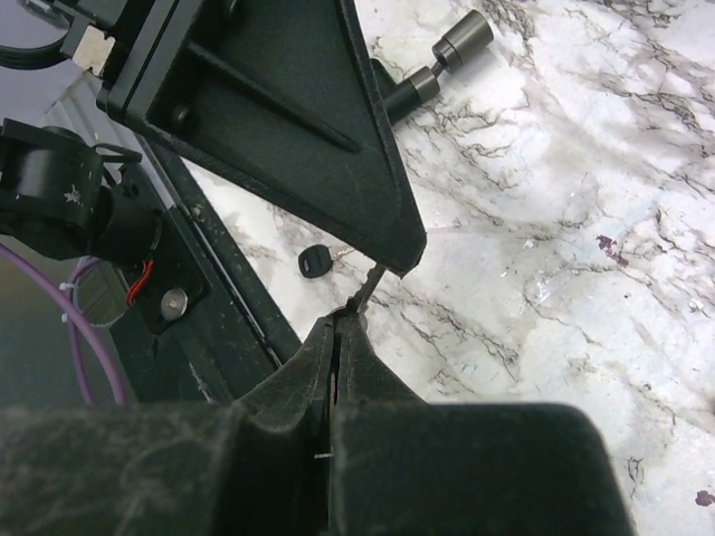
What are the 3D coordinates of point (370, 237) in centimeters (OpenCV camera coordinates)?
(0.3, -0.9, 12.3)

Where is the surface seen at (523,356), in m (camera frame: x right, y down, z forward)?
(0.106, 0.056, 0.285)

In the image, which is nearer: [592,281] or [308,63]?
[308,63]

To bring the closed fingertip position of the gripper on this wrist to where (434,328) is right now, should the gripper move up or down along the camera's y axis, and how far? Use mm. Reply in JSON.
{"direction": "down", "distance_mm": 21}

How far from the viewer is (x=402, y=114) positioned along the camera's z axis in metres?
0.356

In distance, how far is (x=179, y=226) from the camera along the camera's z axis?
0.422m

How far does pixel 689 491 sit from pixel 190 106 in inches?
11.91

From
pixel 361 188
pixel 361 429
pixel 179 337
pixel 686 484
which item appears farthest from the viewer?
pixel 179 337

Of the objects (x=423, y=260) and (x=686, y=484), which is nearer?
(x=686, y=484)

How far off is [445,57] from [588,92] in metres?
0.108

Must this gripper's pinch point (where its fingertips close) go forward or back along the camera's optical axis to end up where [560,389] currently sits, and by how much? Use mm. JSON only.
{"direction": "forward", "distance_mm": 123}

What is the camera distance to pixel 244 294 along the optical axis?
383mm

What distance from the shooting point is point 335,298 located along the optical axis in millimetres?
346

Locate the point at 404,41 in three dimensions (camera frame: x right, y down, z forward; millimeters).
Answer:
(39, -204, 387)

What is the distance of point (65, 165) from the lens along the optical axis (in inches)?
12.56

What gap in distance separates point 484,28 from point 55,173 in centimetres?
33.3

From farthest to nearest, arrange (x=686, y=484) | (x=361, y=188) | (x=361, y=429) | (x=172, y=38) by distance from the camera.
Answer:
(x=686, y=484) > (x=361, y=188) > (x=172, y=38) > (x=361, y=429)

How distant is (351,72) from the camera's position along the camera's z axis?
0.384 ft

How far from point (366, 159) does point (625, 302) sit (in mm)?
228

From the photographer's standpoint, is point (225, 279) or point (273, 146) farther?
point (225, 279)

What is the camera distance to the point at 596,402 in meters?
0.263

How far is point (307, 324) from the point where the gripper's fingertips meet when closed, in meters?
0.204

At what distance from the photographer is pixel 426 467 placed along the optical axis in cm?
3.0

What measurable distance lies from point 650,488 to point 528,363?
0.091m

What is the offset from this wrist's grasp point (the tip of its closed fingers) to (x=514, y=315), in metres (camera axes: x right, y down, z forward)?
(0.109, 0.010, 0.144)

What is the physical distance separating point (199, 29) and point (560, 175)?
271mm

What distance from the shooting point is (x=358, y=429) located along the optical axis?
0.032 m
